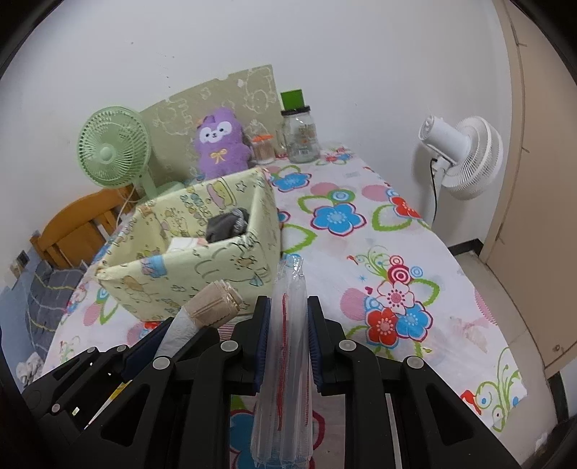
Compute the depth of the spot at column 221, row 429 in camera coordinates.
About 42 mm from the camera.

Give the depth of the spot at column 311, row 279 relative to the camera.
243 mm.

need distance the spot at column 414, row 245 to the spot at column 470, row 312
It comes to 113 mm.

How far off is the spot at column 470, row 312 from whoever took this picture?
Its depth is about 159 mm.

Estimate, in the real 3D scene, the distance from the spot at column 197, row 330 to the spot at column 311, row 279.
Looks like 148 mm.

From the camera, how far is the spot at column 436, row 221?
Roughly 867 mm.

Of the spot at column 369, row 355 and the spot at column 414, row 245, which sits deeper in the scene?
My answer is the spot at column 414, row 245.

